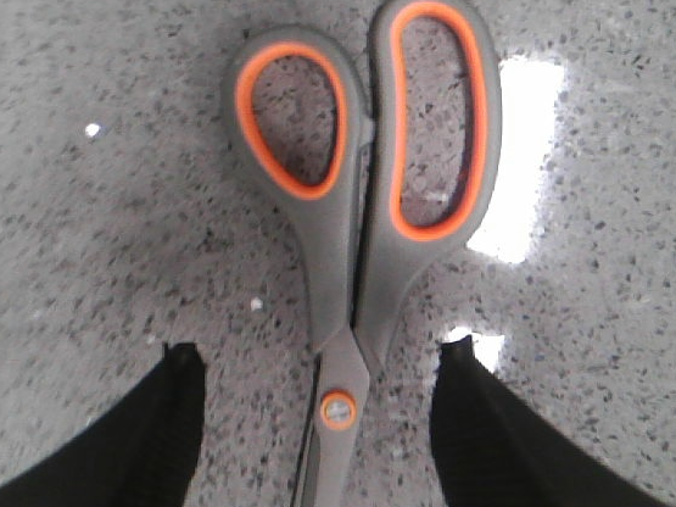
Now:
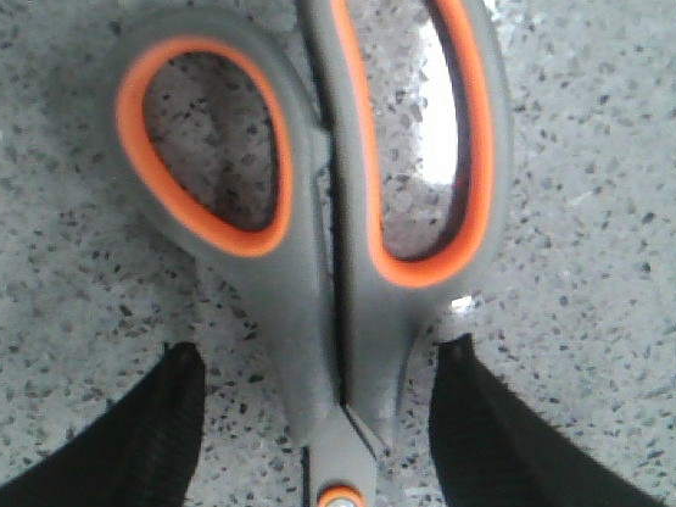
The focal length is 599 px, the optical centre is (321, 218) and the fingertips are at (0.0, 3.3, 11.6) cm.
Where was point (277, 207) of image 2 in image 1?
[329, 172]
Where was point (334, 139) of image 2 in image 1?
[377, 130]
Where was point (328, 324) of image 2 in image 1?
[350, 266]
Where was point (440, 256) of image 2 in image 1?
[438, 226]
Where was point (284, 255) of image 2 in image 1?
[328, 204]
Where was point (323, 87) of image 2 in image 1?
[376, 93]
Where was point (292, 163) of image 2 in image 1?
[345, 141]
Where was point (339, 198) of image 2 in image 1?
[374, 174]
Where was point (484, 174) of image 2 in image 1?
[477, 171]
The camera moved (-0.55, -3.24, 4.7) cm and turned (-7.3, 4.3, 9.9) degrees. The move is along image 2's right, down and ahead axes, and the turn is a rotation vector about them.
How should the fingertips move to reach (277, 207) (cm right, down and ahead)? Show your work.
Match in image 1: (329, 172)
Lens distortion: small
Without the rotation = (329, 172) rotated by (7.3, -4.3, -9.9) degrees = (269, 97)
Disparity in y = 97 − 207 = -110 px
Pixels from centre = 97 − 218 = -121 px
Depth = (focal length × move down − pixels from centre × move ahead) ÷ disparity = (599 × (-3.24) − (-121) × 4.7) ÷ (-110) = (-1940.76 − (-568.7)) ÷ (-110) = -1372.06 ÷ (-110) = 12.5 cm
Right of the camera = (x − centre x) × depth ÷ focal length = (277 − 321) × 12.5 ÷ 599 = -0.9 cm
Down from the camera = (y − centre y) × depth ÷ focal length = (207 − 218) × 12.5 ÷ 599 = -0.2 cm
Offset = (right, down, depth) − fingertips = (-0.9, -0.2, 12.5) − (0.0, 3.3, 11.6) = (-0.9, -3.5, 0.9) cm
Between the fingers? no
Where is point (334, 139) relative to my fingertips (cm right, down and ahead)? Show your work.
Match in image 1: (377, 130)
Lens distortion: small
Without the rotation = (377, 130) rotated by (7.3, -4.3, -9.9) degrees = (310, 46)
Disparity in y = 46 − 139 = -93 px
Pixels from centre = 46 − 218 = -172 px
Depth = (focal length × move down − pixels from centre × move ahead) ÷ disparity = (599 × (-3.24) − (-172) × 4.7) ÷ (-93) = (-1940.76 − (-808.4)) ÷ (-93) = -1132.36 ÷ (-93) = 12.2 cm
Right of the camera = (x − centre x) × depth ÷ focal length = (334 − 321) × 12.2 ÷ 599 = 0.3 cm
Down from the camera = (y − centre y) × depth ÷ focal length = (139 − 218) × 12.2 ÷ 599 = -1.6 cm
Offset = (right, down, depth) − fingertips = (0.3, -1.6, 12.2) − (0.0, 3.3, 11.6) = (0.3, -4.9, 0.6) cm
Between the fingers? no
